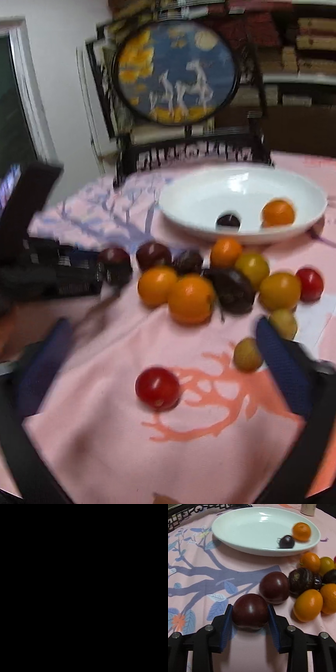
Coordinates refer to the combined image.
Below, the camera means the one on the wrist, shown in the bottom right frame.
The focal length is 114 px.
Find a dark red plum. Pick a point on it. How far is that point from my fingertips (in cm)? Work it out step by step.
Where the fingertips would meet: at (249, 607), depth ≈ 13.1 cm
Dark red plum: at (250, 611), depth ≈ 10.1 cm
Forward = object depth - fingertip depth = 10.1 - 13.1 = -3.0 cm
Right of the fingertips ≈ 0.1 cm
Down from the fingertips ≈ -0.4 cm
Total distance = √(forward² + right² + down²) = √((-3.0)² + 0.1² + (-0.4)²) = 3.0 cm
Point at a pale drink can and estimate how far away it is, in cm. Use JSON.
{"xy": [308, 505], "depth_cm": 34.8}
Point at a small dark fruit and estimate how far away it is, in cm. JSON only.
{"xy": [286, 541], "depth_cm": 18.3}
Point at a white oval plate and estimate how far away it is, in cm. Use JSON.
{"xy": [249, 531], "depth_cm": 26.4}
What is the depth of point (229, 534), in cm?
24.7
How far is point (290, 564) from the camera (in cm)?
19.0
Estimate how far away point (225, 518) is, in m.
0.27
